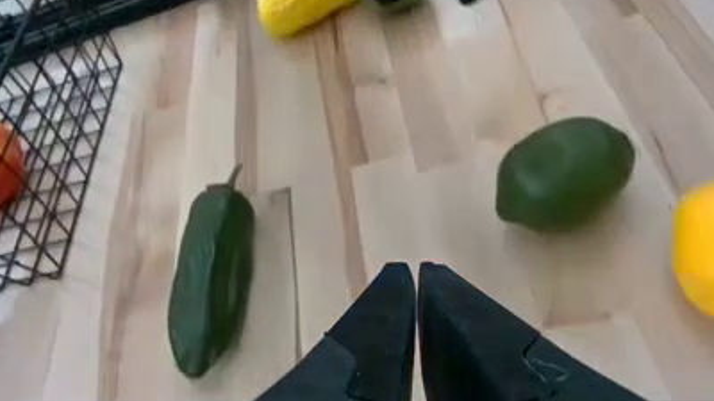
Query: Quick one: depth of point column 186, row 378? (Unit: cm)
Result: ~34.4 centimeters.
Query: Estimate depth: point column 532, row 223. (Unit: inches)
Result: ~11.9 inches.
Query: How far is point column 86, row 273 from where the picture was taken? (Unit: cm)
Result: ~41.7 centimeters.
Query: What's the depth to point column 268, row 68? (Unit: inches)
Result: ~19.2 inches.
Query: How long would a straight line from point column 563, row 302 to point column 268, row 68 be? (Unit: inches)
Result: ~12.2 inches.
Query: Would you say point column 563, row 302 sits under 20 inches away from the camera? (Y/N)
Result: Y.
